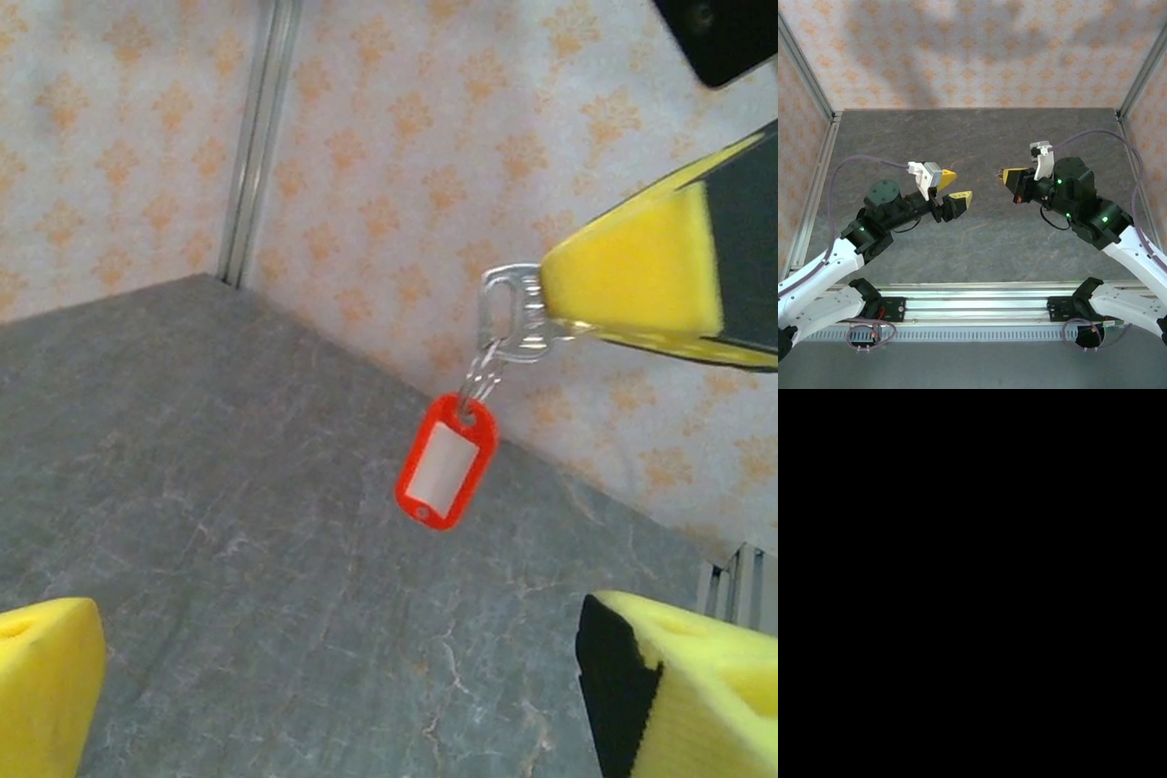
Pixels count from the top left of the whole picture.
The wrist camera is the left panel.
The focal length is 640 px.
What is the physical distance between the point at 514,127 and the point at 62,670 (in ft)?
2.339

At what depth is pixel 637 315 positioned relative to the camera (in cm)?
15.4

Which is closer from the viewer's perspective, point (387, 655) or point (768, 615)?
point (387, 655)

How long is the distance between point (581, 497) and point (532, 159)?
36.2cm

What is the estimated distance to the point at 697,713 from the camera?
6.6cm

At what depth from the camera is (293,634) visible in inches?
17.14

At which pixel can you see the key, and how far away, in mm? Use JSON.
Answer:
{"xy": [517, 313], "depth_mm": 165}

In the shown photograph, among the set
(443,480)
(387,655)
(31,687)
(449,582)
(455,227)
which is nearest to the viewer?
(31,687)

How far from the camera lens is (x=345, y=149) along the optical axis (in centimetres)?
79.2

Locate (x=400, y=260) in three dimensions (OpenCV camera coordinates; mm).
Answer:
(14, -162, 806)

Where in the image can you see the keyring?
(451, 462)

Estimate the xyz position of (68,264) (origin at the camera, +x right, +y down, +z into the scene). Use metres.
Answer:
(-0.360, -0.140, 0.686)

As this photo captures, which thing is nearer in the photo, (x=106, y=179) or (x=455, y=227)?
(x=106, y=179)

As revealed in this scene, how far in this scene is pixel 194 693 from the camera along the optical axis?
37.6 centimetres

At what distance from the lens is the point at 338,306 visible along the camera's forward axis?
875mm

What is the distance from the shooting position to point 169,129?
0.721 metres

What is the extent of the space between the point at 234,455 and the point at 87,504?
14.2 cm

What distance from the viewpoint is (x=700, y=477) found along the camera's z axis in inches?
28.25
